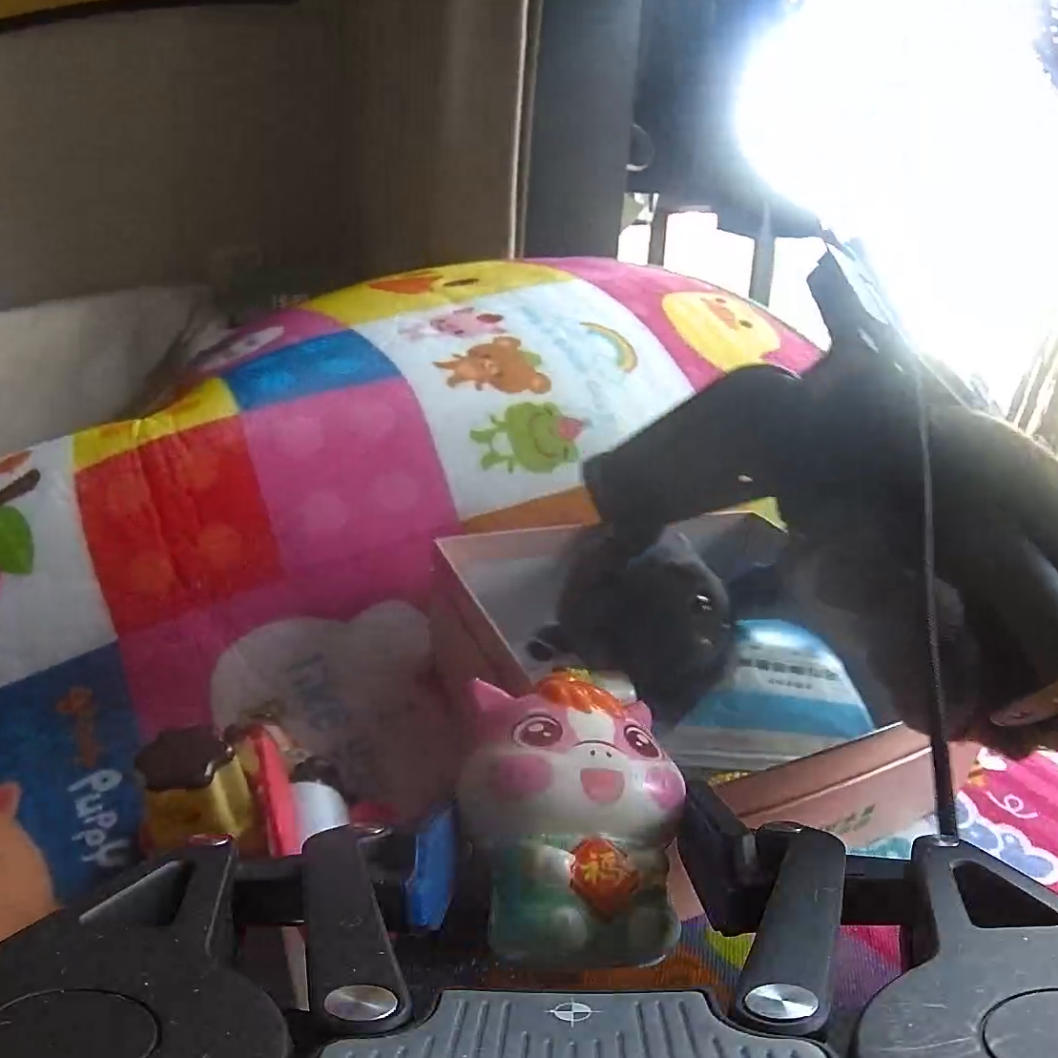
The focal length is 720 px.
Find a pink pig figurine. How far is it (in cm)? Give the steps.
Position in the image: (570, 800)
Edge pixels: (460, 819), (677, 819)
Apparent span = 677 - 460 = 217 px
Actual span ~ 3.9 cm
Depth = focal length * actual span / apparent span = 720 * 3.9 / 217 = 12.9 cm
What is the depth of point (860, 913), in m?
0.09
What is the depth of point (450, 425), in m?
0.40
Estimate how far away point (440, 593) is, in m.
0.34
